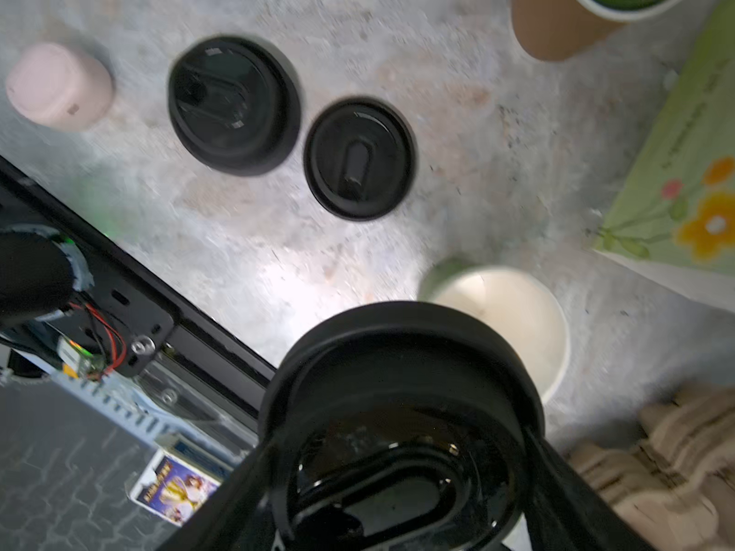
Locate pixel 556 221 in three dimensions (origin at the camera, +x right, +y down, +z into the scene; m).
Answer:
(0.163, -0.044, 0.252)

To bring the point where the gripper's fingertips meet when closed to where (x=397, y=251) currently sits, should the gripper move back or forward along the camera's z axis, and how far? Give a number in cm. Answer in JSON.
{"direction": "forward", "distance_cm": 17.1}

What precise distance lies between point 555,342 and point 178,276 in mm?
291

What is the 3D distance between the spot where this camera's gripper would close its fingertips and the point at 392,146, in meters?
0.196

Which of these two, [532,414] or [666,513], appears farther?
[666,513]

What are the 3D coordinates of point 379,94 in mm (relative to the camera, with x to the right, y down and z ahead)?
(10, -134, 243)

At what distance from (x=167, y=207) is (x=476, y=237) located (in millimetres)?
257

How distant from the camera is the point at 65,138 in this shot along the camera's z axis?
266mm

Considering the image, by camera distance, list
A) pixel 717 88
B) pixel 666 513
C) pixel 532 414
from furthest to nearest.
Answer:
pixel 666 513 → pixel 717 88 → pixel 532 414

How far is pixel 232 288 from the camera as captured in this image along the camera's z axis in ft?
0.922

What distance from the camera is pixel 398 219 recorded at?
26.0cm

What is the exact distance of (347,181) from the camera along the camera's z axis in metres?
0.237

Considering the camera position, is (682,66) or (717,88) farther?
(682,66)

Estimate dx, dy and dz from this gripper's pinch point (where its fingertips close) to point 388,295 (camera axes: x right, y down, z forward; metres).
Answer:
(0.011, -0.033, 0.179)

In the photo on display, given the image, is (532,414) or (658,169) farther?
(658,169)

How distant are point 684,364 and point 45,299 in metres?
0.533

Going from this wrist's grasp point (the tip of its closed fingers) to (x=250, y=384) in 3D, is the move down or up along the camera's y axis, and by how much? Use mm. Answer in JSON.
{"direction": "down", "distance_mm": 43}

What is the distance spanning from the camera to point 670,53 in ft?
0.726

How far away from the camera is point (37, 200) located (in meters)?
0.275

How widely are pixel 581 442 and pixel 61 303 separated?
46.1 cm

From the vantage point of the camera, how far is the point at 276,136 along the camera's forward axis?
0.233 m

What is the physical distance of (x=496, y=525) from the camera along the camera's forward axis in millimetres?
84

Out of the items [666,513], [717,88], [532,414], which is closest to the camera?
[532,414]

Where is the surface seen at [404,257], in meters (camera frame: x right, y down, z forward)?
(0.034, -0.015, 0.266)

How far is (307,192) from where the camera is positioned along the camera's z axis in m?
0.261

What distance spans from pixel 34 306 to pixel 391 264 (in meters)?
0.249

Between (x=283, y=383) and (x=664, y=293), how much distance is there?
0.339 meters
